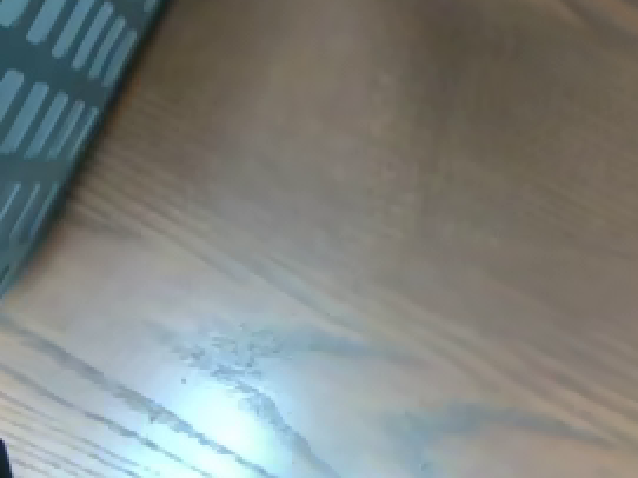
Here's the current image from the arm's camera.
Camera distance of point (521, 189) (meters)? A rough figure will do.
0.36 meters

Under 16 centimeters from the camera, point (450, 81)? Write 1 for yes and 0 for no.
0

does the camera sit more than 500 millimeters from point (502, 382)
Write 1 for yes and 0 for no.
0

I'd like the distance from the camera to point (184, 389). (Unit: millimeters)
367 millimeters

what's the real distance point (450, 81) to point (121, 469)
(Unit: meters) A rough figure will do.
0.24 meters

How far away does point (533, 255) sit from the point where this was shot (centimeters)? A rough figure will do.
36 centimeters

